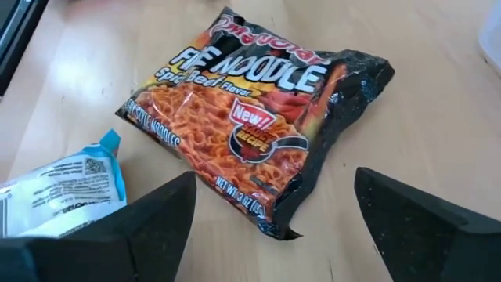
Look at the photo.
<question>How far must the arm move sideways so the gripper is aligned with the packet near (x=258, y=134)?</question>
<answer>0.7 centimetres to the left.</answer>
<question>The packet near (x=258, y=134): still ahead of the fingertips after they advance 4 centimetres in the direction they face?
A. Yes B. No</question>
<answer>B</answer>
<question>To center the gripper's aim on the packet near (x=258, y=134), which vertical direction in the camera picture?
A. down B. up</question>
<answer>B</answer>
